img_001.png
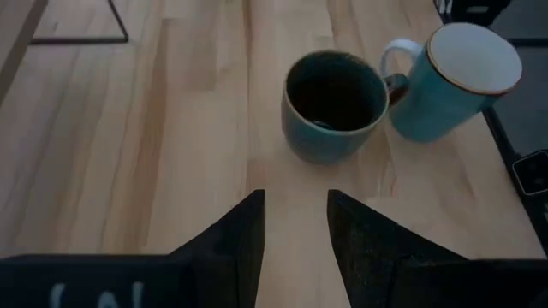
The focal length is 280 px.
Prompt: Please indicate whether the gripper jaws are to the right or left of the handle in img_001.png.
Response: Left

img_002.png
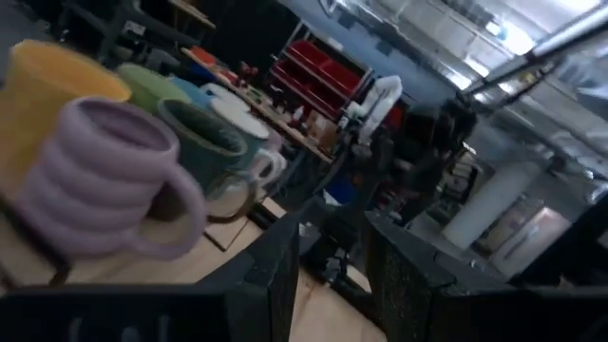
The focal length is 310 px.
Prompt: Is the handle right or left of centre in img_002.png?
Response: Left

